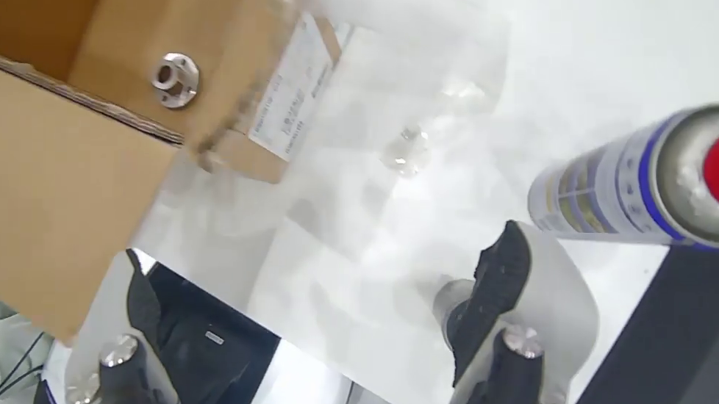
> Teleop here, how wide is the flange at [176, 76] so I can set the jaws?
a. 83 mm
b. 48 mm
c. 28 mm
b
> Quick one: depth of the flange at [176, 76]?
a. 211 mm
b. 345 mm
b
